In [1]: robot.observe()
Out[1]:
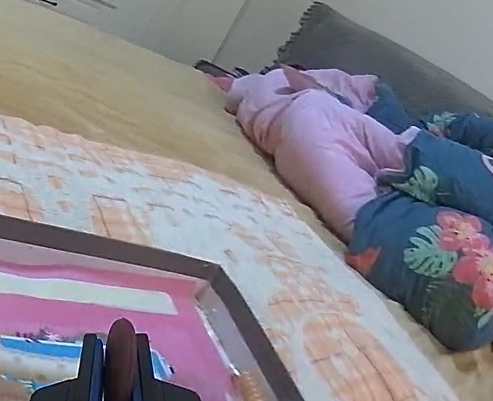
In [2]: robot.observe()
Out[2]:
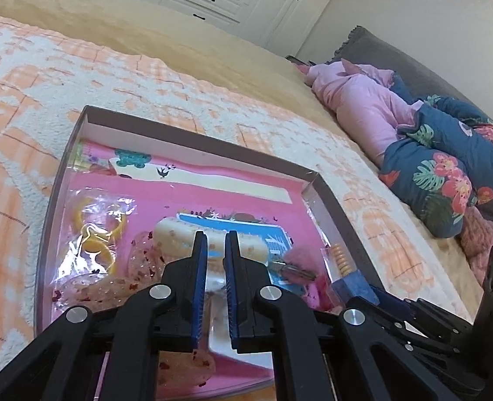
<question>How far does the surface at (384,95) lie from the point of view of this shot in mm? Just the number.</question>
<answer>832</answer>
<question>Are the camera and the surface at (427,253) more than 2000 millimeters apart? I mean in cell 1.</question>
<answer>no</answer>
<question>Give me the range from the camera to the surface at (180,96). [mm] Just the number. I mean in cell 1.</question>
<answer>1271</answer>
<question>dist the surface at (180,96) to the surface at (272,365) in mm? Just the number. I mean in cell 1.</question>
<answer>1031</answer>
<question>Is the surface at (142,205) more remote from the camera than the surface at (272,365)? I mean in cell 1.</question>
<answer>yes</answer>
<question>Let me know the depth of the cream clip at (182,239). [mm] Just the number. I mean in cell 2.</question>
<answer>164</answer>
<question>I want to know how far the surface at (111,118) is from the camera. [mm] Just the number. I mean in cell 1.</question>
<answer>728</answer>
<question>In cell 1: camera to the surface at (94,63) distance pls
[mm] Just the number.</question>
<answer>1042</answer>
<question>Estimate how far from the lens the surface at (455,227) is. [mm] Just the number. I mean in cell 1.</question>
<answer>783</answer>
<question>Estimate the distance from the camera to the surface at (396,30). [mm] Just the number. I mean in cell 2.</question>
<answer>1661</answer>
